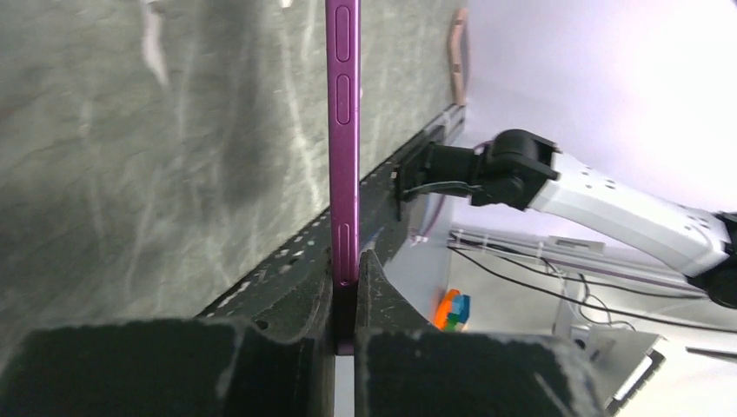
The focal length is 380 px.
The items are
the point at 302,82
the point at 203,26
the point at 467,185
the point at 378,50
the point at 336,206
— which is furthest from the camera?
the point at 467,185

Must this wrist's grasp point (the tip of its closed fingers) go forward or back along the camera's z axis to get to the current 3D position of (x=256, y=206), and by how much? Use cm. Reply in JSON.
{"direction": "forward", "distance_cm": 5.4}

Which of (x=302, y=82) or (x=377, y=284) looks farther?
(x=302, y=82)

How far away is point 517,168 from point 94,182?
0.379 meters

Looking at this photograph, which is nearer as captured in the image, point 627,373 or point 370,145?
point 370,145

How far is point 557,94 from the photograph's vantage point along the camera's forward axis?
0.646 meters

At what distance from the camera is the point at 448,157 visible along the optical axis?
17.86 inches

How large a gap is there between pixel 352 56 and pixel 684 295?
0.854 m

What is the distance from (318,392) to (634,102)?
0.732 m

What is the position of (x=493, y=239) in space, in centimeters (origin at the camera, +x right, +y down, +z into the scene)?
(26.5, 6.0, 78.9)

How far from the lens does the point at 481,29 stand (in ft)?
2.116

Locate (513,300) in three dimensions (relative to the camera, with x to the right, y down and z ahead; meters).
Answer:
(0.347, 0.213, 0.892)

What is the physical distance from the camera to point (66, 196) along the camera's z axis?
11.6 centimetres

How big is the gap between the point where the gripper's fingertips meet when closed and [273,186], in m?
0.087

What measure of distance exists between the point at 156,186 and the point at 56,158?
3.6 centimetres

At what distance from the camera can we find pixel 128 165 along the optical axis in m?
0.133

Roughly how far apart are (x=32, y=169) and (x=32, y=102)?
0.062 ft

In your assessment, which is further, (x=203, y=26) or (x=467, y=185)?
(x=467, y=185)

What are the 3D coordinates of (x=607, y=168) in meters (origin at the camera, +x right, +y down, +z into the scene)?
(0.426, -0.076, 0.662)

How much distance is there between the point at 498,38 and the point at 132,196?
664mm

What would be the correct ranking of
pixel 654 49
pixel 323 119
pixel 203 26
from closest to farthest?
pixel 203 26 < pixel 323 119 < pixel 654 49

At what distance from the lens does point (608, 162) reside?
65.8 centimetres

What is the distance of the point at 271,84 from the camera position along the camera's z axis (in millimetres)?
197

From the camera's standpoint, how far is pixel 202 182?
166mm

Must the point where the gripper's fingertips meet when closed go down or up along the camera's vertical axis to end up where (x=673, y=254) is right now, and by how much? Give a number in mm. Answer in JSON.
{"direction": "down", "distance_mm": 31}

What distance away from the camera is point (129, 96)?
0.423 ft

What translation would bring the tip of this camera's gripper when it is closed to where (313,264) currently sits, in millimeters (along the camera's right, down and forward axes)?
(-33, 21, 122)
